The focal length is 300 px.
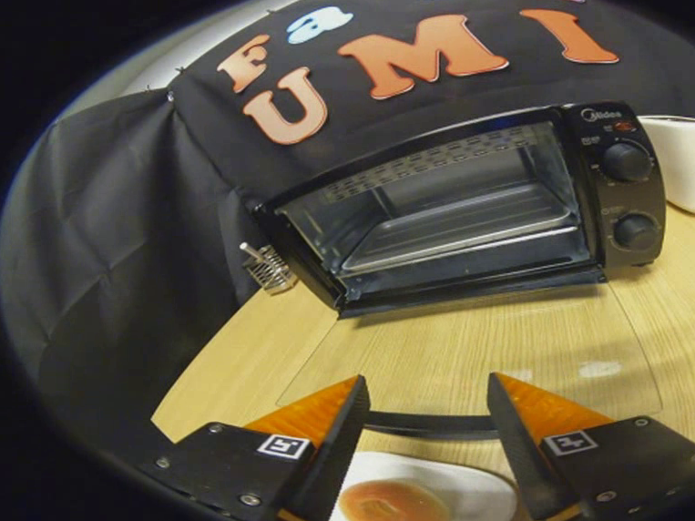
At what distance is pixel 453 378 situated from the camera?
8.40 inches

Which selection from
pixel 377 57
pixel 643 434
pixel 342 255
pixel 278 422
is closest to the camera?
pixel 643 434

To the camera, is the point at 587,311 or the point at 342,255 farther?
the point at 342,255

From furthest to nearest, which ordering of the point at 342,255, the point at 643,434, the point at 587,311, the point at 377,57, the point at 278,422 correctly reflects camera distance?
the point at 377,57, the point at 342,255, the point at 587,311, the point at 278,422, the point at 643,434

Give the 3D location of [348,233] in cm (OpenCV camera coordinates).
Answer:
(0.0, -3.9, 37.9)

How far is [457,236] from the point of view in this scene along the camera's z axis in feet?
0.899

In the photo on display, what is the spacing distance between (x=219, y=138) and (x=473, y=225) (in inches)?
38.73

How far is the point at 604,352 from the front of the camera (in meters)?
0.144

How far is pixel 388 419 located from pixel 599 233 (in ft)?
0.730

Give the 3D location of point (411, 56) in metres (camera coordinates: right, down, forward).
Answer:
(0.100, -0.549, 0.529)

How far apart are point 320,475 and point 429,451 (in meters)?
0.139

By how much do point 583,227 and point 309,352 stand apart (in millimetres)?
344

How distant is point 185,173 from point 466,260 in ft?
3.394

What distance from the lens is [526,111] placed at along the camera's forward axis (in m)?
0.149

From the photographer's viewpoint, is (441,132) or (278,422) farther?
(441,132)

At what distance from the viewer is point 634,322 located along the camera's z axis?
0.143m

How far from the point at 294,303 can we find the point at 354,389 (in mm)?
429

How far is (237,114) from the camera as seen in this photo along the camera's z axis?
821 mm

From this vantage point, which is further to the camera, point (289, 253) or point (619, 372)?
point (289, 253)

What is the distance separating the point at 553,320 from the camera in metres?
0.200

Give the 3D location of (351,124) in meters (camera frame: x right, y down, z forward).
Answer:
(-0.013, -0.407, 0.711)

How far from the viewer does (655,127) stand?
17.0cm

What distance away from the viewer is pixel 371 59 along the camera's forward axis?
1.865 ft
